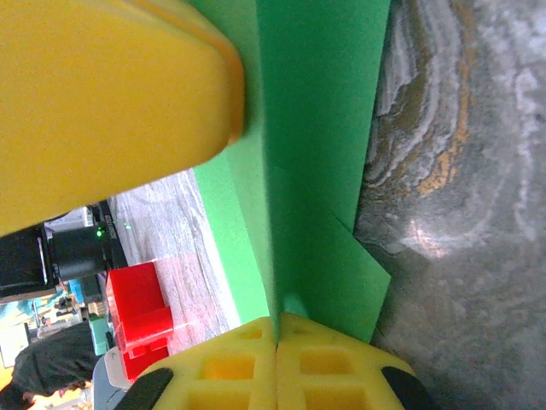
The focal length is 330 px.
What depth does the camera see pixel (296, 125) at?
7 cm
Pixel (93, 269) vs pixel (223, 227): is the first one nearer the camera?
no
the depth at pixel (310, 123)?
7 cm
